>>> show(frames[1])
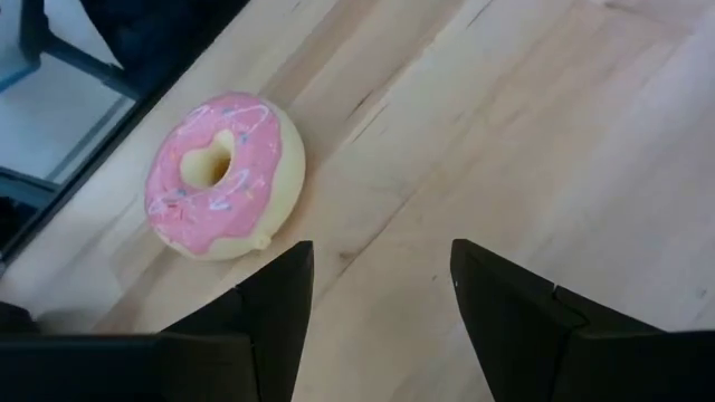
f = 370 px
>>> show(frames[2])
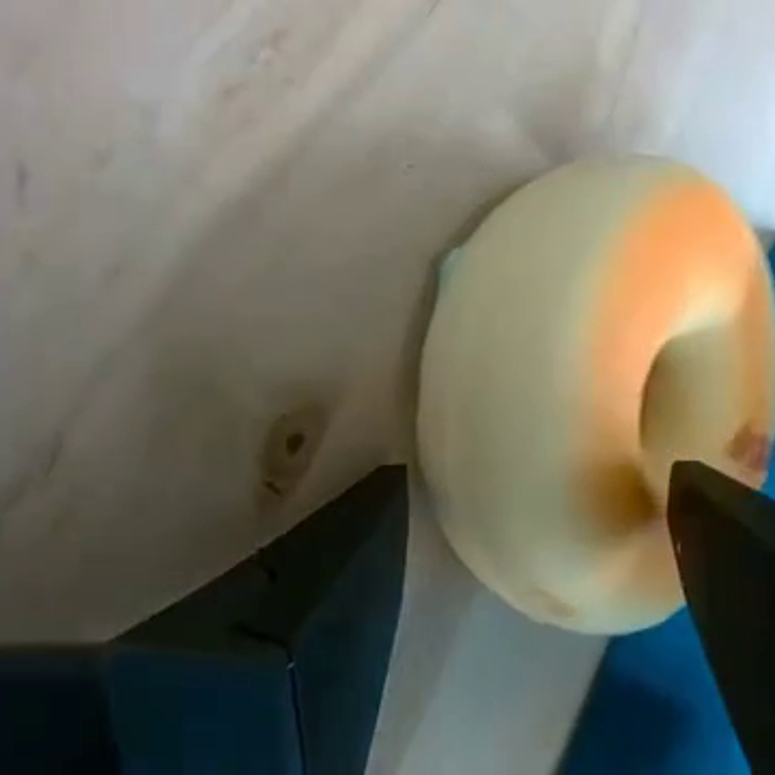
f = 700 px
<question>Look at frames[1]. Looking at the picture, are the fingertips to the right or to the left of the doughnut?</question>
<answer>right</answer>
